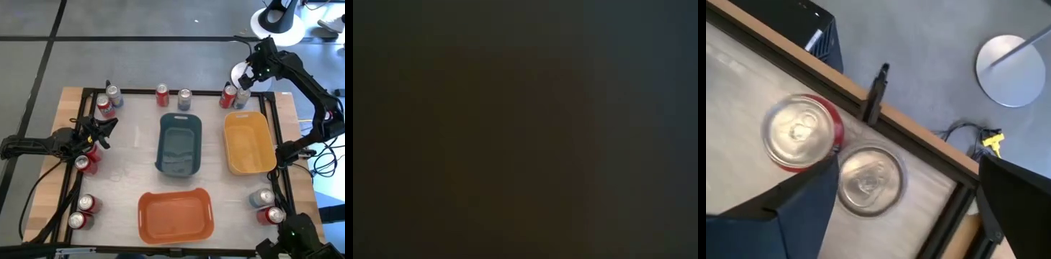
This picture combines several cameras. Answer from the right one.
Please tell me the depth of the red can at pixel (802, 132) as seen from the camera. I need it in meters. Approx. 0.182 meters.
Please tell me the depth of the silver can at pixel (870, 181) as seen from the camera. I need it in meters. Approx. 0.308 meters.
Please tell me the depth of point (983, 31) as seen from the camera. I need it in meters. Approx. 1.359 meters.
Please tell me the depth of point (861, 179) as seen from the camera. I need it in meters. Approx. 0.306 meters.
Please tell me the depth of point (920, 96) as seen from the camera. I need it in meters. Approx. 1.266 meters.
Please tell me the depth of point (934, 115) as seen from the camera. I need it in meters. Approx. 1.263 meters.
